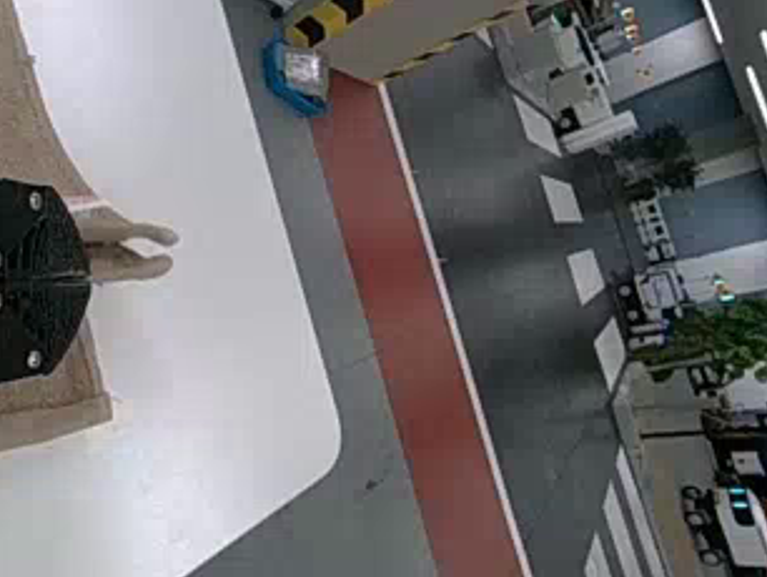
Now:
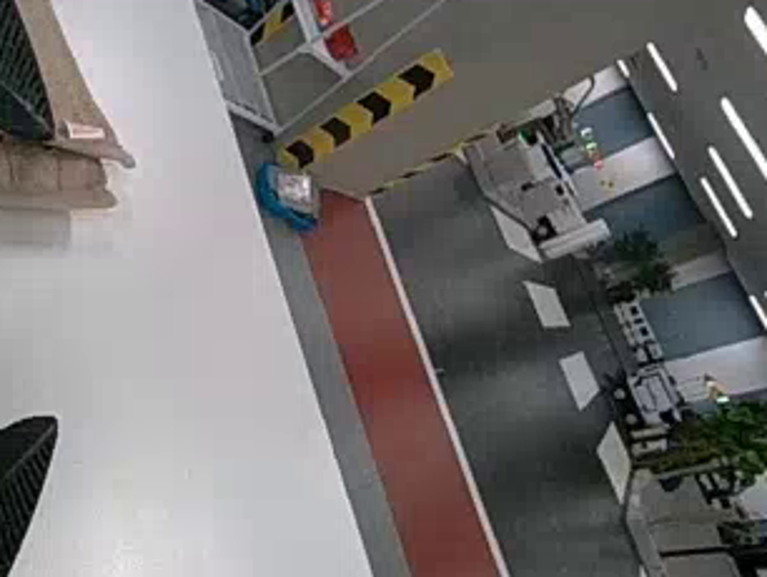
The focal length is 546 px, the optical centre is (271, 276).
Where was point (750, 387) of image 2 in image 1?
[757, 287]
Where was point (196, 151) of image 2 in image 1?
[173, 10]
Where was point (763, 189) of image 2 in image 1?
out of view
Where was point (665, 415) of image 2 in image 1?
[667, 311]
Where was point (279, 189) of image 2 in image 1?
[286, 70]
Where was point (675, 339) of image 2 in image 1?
[690, 239]
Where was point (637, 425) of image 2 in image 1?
[638, 320]
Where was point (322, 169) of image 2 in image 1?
[332, 49]
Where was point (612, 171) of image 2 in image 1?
[651, 58]
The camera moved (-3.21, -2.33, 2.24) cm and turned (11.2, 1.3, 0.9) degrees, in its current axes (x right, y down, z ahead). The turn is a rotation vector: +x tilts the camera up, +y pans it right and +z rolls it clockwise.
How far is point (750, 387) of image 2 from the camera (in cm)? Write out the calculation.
Same point in image 1: (757, 287)
Lens distortion: small
Corrected for the turn = (757, 287) rotated by (-11.2, -1.3, -0.9) degrees = (746, 387)
Shift in x = 746 - 750 = -4 px, too small to triangulate
Estimated depth ~ 1050.8 cm
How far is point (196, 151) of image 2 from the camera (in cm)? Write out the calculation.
Same point in image 1: (173, 10)
Lens distortion: small
Corrected for the turn = (173, 10) rotated by (-11.2, -1.3, -0.9) degrees = (164, 133)
Shift in x = 164 - 196 = -32 px
Pixels from centre = 164 - 271 = -107 px
Depth = (focal length * move right - pixels from centre * move ahead) / shift = (546 * (-3.21) - (-107) * 2.24) / (-32) = (-1752.66 - (-239.68)) / (-32) = -1512.98 / (-32) = 47.3 cm
